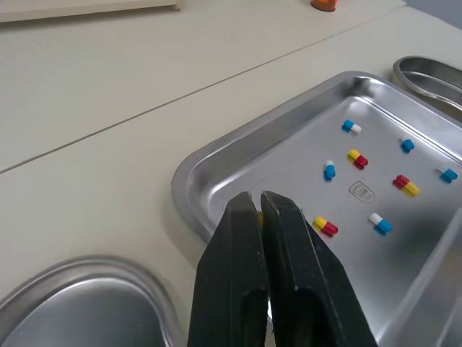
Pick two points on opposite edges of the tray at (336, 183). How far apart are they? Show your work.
Physical size: about 19.0 cm
Endpoints: (238, 128), (437, 241)
Size in pixels = sqrt((437 - 238)^2 + (241 - 128)^2) = 229 px
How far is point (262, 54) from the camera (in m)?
0.380
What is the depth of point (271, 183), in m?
0.246
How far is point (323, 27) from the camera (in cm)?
46.9
